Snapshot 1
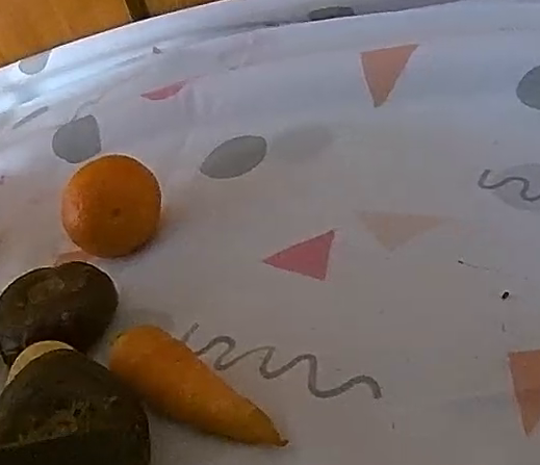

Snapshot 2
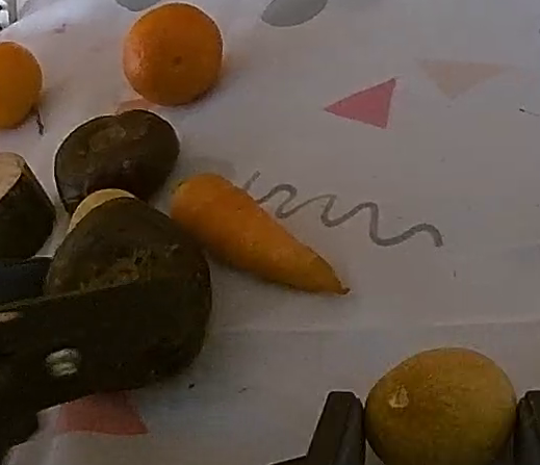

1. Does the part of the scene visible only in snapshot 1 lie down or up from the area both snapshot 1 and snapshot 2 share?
Up
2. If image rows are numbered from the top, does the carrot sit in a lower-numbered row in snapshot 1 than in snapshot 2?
No
